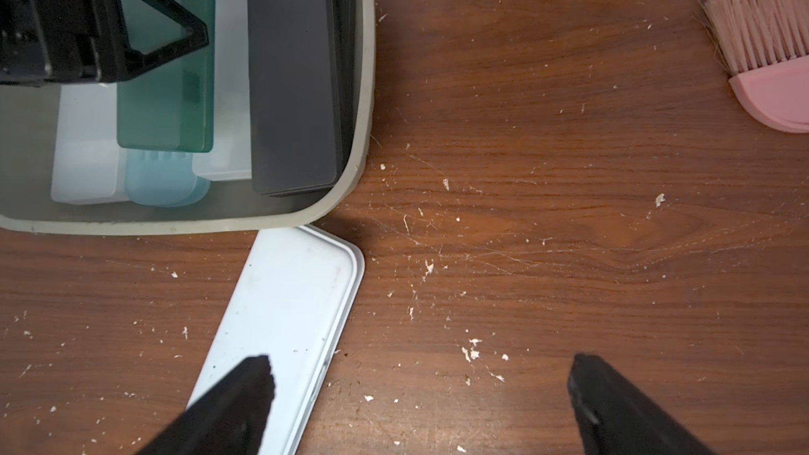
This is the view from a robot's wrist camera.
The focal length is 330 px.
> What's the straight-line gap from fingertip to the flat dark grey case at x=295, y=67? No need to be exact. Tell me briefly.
My estimate: 237 mm.
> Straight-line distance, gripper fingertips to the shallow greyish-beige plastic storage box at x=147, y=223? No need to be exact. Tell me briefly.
My estimate: 244 mm.
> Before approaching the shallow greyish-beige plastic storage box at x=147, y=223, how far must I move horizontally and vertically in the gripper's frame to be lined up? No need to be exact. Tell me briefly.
It's 191 mm to the left and 45 mm down.
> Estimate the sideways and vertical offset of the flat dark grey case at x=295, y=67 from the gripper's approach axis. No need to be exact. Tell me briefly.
Shift 88 mm to the left and 48 mm up.
